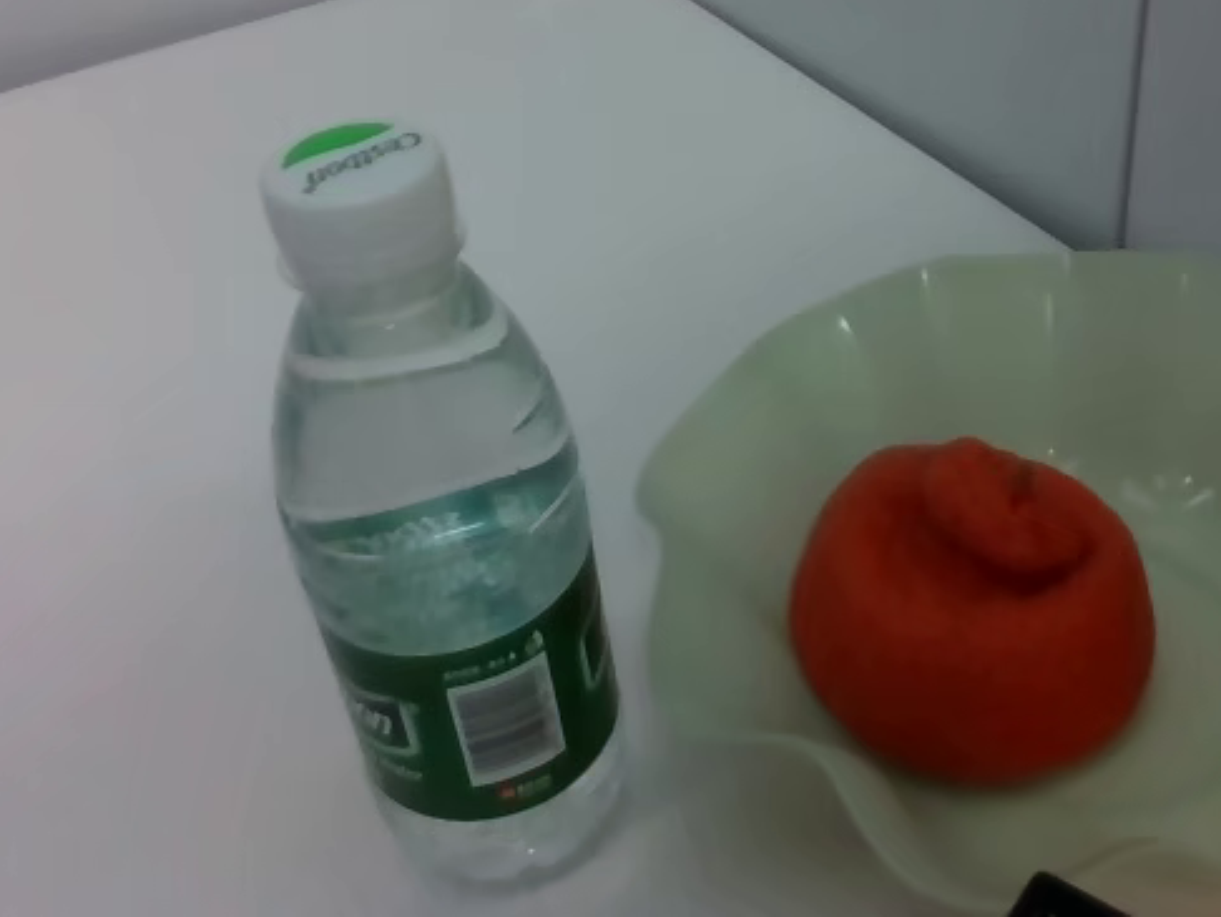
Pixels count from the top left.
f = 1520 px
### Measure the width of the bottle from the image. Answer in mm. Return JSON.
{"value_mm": 58}

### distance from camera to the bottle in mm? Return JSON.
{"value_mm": 289}

